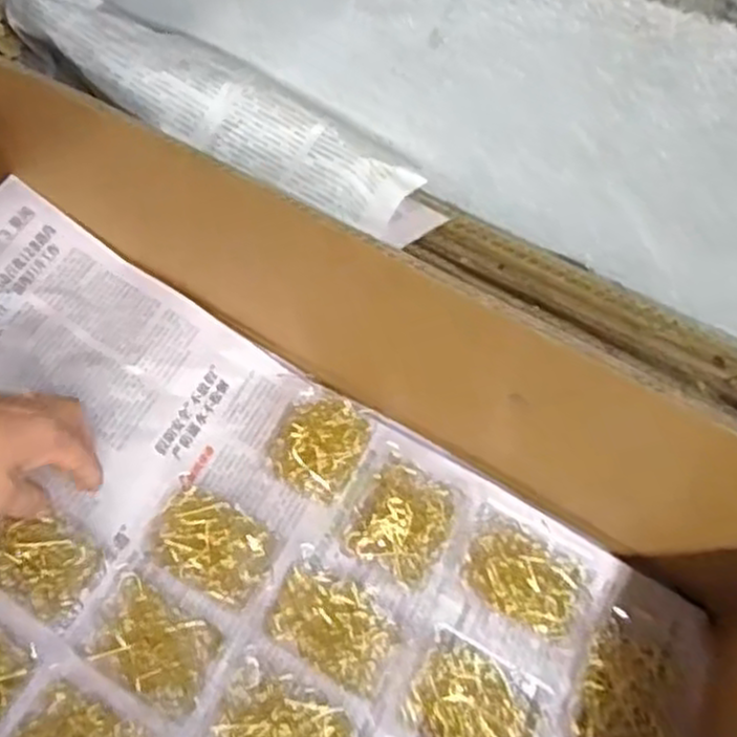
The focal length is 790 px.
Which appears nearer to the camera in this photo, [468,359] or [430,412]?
[468,359]

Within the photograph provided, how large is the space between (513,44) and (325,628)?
0.350 metres

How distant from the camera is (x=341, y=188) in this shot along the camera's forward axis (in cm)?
50.9

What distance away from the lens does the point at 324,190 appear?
50.4 centimetres

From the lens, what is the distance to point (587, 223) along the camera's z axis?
538 millimetres

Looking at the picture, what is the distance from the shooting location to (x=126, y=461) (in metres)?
0.499

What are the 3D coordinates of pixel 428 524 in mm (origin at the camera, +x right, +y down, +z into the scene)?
(29, 92, 522)

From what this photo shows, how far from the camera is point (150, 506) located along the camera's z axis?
1.619 feet

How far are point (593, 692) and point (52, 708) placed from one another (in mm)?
302

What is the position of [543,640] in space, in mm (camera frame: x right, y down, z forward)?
(92, 154, 526)

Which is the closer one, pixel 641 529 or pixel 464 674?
pixel 464 674

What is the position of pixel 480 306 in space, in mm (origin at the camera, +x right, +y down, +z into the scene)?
(52, -34, 431)

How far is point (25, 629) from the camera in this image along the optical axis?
43.5 cm

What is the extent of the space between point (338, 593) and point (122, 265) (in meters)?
0.261

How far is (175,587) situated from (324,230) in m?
0.230

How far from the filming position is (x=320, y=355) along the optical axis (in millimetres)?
545

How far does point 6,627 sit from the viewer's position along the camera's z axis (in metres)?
0.433

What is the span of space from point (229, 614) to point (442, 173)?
1.041 ft

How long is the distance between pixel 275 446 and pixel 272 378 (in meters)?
0.050

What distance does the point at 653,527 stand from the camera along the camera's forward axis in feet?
1.756
